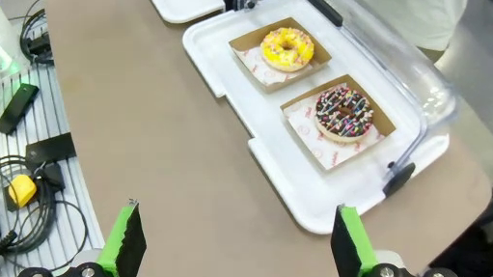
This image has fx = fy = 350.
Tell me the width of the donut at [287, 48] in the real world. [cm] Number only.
9.3

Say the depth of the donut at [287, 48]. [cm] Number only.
62.1

